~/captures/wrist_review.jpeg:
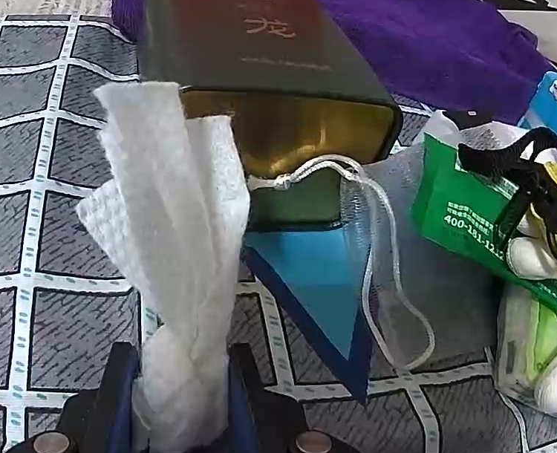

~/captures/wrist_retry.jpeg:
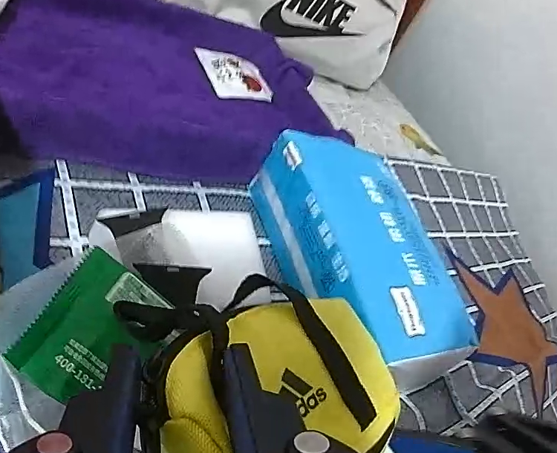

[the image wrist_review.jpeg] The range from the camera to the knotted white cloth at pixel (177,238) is 9.5 centimetres.
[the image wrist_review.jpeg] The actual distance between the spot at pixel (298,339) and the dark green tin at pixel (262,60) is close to 8.7 centimetres.
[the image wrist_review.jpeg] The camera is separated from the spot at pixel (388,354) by 14.8 centimetres.
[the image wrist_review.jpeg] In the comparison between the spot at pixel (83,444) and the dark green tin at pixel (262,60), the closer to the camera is the spot at pixel (83,444).
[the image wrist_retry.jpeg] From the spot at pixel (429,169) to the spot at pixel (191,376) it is 41.3 centimetres.
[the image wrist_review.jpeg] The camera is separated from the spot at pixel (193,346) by 10.3 centimetres.
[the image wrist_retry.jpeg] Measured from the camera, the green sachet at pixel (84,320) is 14.5 centimetres away.
